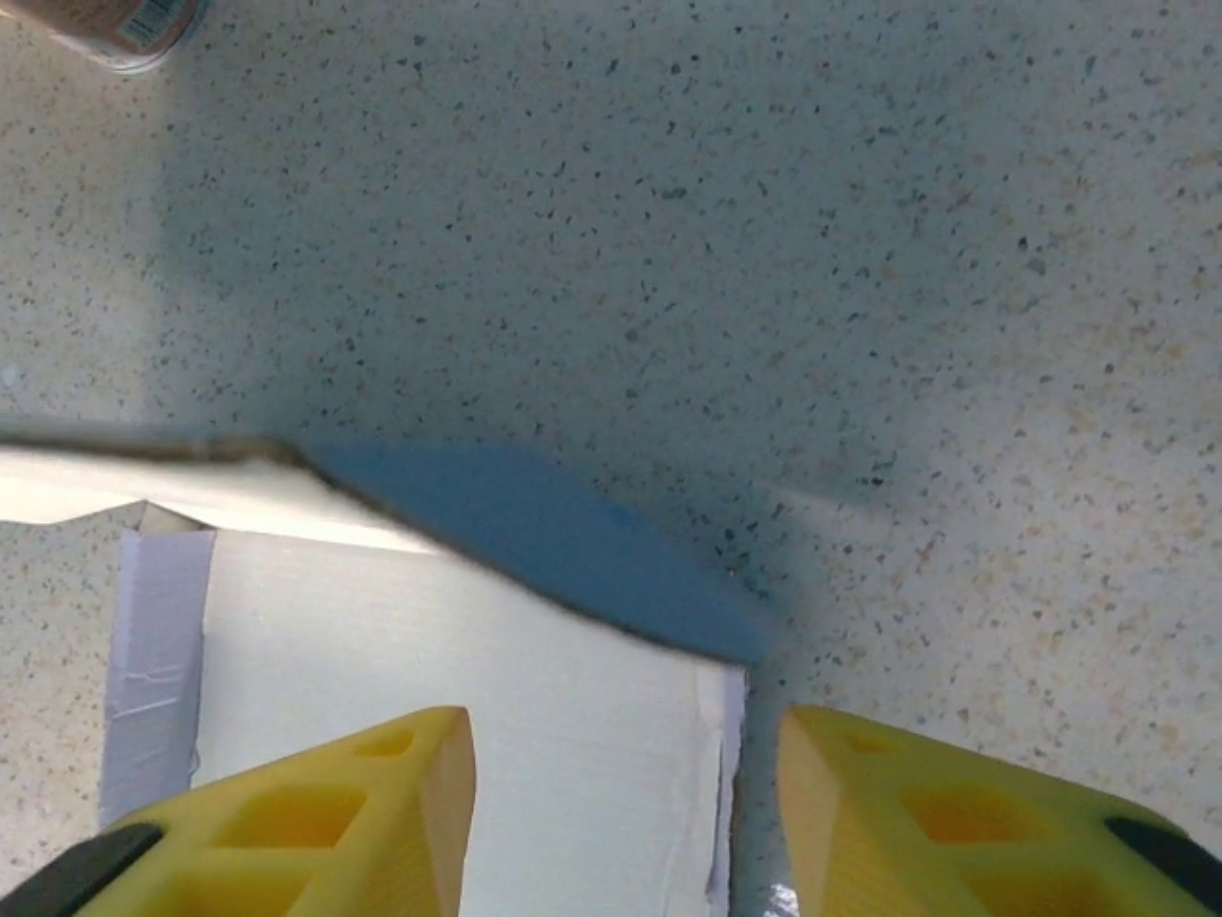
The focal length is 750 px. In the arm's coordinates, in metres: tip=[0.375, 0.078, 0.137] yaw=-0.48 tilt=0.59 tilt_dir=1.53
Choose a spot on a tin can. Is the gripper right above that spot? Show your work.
Tin can: pixel (128, 37)
Going straight down, the gripper lands at: (744, 613)
Offset right in the image ≈ -0.215 m
Offset up in the image ≈ 0.204 m
Image right, in the arm's axes = (cos(yaw), sin(yaw)) = (cos(-0.48), sin(-0.48)) = (0.887, -0.462)
Image up, in the arm's axes = (-sin(yaw), cos(yaw)) = (0.462, 0.887)
Move = offset right × image right + offset up × image up = -0.215 × (0.887, -0.462) + 0.204 × (0.462, 0.887) = (-0.096, 0.280) m
Target = tip + move = (0.375, 0.078) + (-0.096, 0.280) = (0.279, 0.358) m
Length of the move = √((-0.096)² + 0.280²) = 0.296 m
Lined up (within 0.02 m)? 0.296 ≥ 0.02, so no
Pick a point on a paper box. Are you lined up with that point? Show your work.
Paper box: pixel (316, 593)
Going straight down, the gripper lands at: (744, 613)
Offset right in the image ≈ -0.148 m
Offset up in the image ≈ 0.002 m
Image right, in the arm's axes = (cos(yaw), sin(yaw)) = (cos(-0.48), sin(-0.48)) = (0.887, -0.462)
Image up, in the arm's axes = (-sin(yaw), cos(yaw)) = (0.462, 0.887)
Move = offset right × image right + offset up × image up = -0.148 × (0.887, -0.462) + 0.002 × (0.462, 0.887) = (-0.130, 0.070) m
Target = tip + move = (0.375, 0.078) + (-0.130, 0.070) = (0.245, 0.148) m
Length of the move = √((-0.130)² + 0.070²) = 0.148 m
Lined up (within 0.02 m)? 0.148 ≥ 0.02, so no
